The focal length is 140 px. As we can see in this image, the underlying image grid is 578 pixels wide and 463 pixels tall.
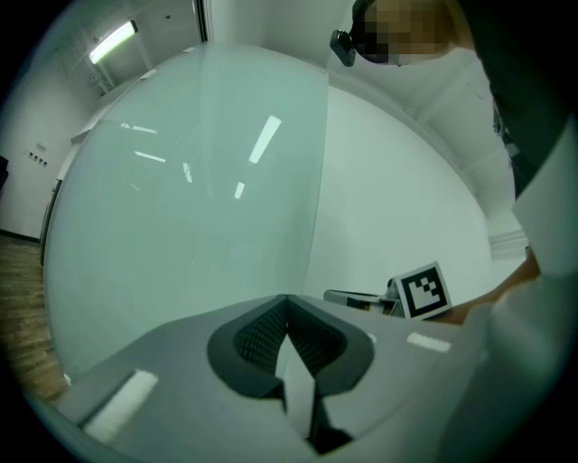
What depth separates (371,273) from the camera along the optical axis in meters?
0.420

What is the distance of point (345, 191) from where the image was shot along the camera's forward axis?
47.7 centimetres

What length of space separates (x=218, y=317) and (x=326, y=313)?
6.3cm

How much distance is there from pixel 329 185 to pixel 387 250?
330 mm

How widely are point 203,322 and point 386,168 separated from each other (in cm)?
77.9

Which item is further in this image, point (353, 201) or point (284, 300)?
point (353, 201)

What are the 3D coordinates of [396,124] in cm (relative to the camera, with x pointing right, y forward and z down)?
(76.7, 66.3, -73.6)

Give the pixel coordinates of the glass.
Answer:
(181,198)

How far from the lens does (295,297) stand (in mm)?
98

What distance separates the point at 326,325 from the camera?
2.48 inches

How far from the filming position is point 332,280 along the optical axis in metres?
0.404

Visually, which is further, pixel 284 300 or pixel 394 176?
pixel 394 176

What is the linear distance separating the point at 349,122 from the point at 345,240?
628 millimetres

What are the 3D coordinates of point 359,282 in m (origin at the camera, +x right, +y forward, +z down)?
(0.242, 0.411, 0.182)

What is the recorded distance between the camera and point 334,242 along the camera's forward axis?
1.408 ft

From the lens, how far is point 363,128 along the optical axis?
1.919 feet

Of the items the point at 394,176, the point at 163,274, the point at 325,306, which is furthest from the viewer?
the point at 394,176

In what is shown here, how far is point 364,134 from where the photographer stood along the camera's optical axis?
57.6cm
